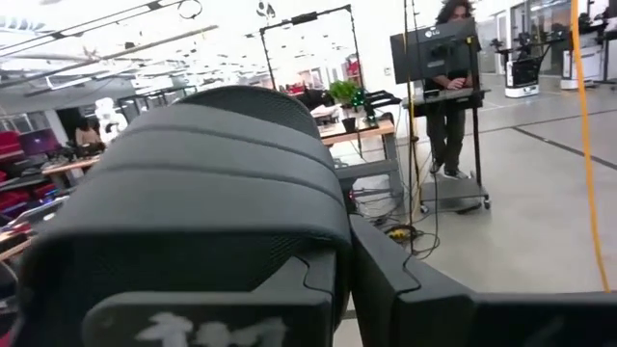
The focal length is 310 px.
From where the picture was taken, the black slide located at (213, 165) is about 0.1 metres away.
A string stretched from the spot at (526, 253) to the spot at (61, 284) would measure 2.4 metres.
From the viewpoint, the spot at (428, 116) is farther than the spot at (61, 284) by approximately 2.4 metres.
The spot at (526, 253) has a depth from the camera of 1.9 metres.
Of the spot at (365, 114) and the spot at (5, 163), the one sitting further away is the spot at (5, 163).
